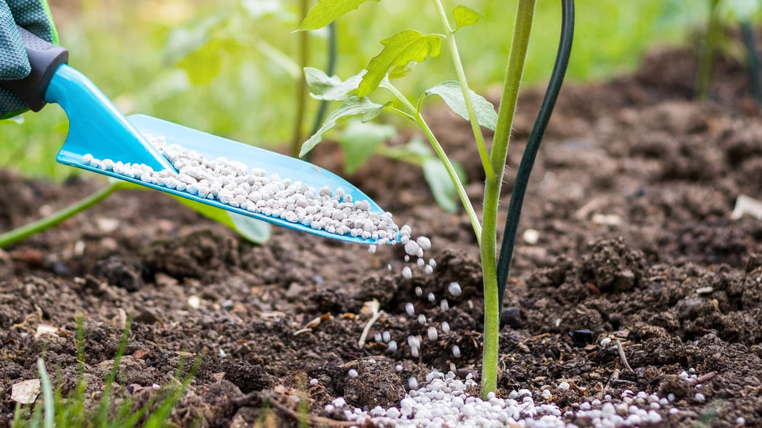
* **the blue trowel blade at column 135, row 149 maximum length:** 0.17m
* **depth at the blue trowel blade at column 135, row 149:** 0.60m
